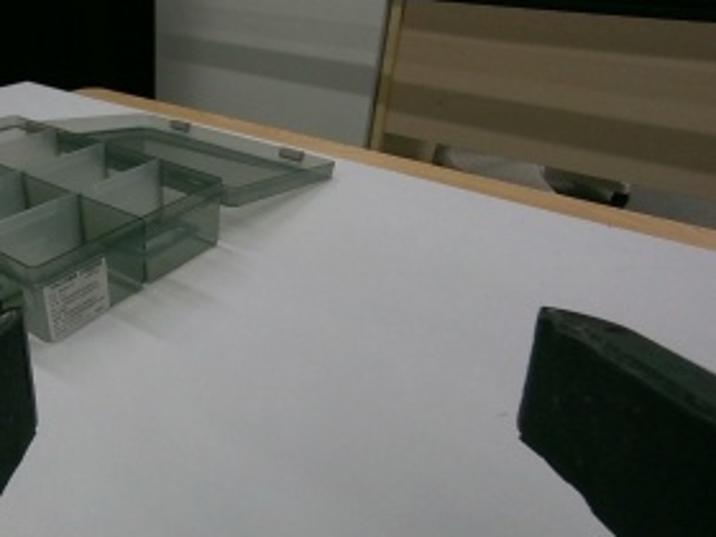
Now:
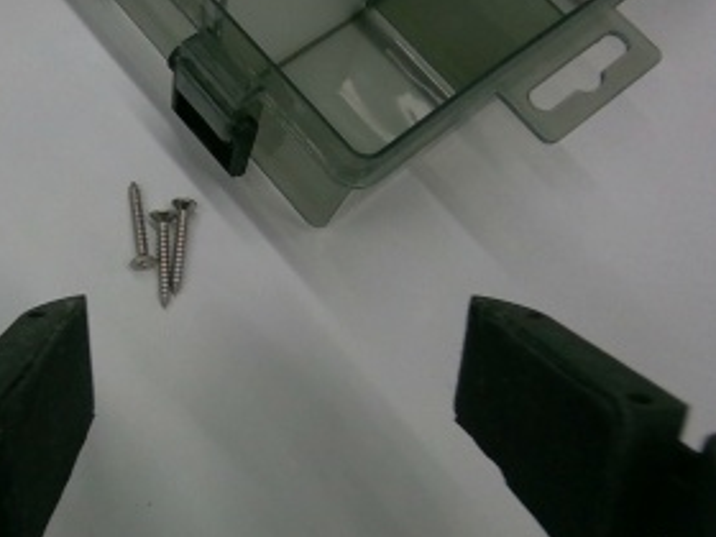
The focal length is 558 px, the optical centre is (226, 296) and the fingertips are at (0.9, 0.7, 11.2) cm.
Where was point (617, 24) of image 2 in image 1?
[179, 220]
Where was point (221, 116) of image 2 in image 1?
out of view
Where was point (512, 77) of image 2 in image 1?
[113, 238]
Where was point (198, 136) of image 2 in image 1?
out of view
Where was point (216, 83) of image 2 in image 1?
out of view
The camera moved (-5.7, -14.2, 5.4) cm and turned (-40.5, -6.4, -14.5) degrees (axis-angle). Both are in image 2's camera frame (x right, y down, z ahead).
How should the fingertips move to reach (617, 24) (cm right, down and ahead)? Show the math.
In image 1: (179, 220)
Lens distortion: small
With the camera's turn undone = (179, 220) rotated by (40.5, 6.4, 14.5) degrees = (336, -330)
Shift in y = -330 − 24 = -354 px
Pixels from centre = -330 − 296 = -626 px
Depth = (focal length × move down − pixels from centre × move ahead) ÷ shift = (558 × (-14.2) − (-626) × 5.4) ÷ (-354) = (-7923.6 − (-3380.4)) ÷ (-354) = -4543.2 ÷ (-354) = 12.8 cm
Right of the camera = (x − centre x) × depth ÷ focal length = (617 − 226) × 12.8 ÷ 558 = 9.0 cm
Down from the camera = (y − centre y) × depth ÷ focal length = (24 − 296) × 12.8 ÷ 558 = -6.2 cm
From the fingertips = (right, down, depth) − fingertips = (9.0, -6.2, 12.8) − (0.9, 0.7, 11.2) = (8.1, -6.9, 1.6) cm
If I closed now, would that point be between the fingertips? no
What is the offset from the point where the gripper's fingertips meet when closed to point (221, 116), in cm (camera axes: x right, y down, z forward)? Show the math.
In image 1: out of view, so can't triangulate
Depth by eye ≈ 12.6 cm
Right of the camera = (x − centre x) × depth ÷ focal length = (221 − 226) × 12.6 ÷ 558 = -0.1 cm
Down from the camera = (y − centre y) × depth ÷ focal length = (116 − 296) × 12.6 ÷ 558 = -4.1 cm
From the fingertips = (right, down, depth) − fingertips = (-0.1, -4.1, 12.6) − (0.9, 0.7, 11.2) = (-1.0, -4.8, 1.4) cm
If I closed now, would that point be between the fingertips? no
